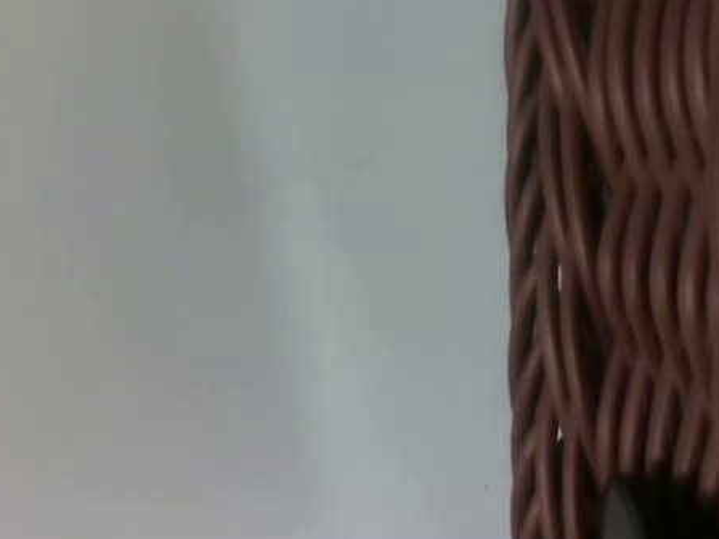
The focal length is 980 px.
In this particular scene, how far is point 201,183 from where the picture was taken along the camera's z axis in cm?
40.7

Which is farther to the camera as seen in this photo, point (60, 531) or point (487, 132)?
point (487, 132)

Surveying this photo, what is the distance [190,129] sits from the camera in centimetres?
40.7

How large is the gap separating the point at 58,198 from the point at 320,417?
0.465 feet

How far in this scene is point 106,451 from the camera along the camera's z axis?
37.7 centimetres

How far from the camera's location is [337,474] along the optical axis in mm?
422

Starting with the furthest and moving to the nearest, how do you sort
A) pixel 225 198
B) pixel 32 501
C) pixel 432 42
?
pixel 432 42 > pixel 225 198 > pixel 32 501

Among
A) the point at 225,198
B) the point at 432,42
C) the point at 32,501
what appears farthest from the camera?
the point at 432,42

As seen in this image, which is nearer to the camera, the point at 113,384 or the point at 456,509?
the point at 113,384

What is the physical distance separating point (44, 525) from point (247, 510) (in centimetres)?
8.1

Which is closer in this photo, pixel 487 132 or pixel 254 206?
pixel 254 206

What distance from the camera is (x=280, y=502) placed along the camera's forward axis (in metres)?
0.408

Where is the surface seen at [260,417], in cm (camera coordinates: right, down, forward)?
(-4.1, 6.2, 40.8)

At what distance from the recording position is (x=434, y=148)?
464 mm

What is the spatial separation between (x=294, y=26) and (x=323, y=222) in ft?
0.288

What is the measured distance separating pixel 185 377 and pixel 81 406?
43 mm

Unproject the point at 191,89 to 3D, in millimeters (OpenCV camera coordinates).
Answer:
(-70, -76, 410)

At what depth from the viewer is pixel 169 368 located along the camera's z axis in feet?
1.286

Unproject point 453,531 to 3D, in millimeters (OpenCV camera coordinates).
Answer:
(42, 118, 446)

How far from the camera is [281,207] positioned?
1.388 ft

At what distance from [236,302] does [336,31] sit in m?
0.133

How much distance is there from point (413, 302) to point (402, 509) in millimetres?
92

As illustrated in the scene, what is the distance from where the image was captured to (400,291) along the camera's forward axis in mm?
446
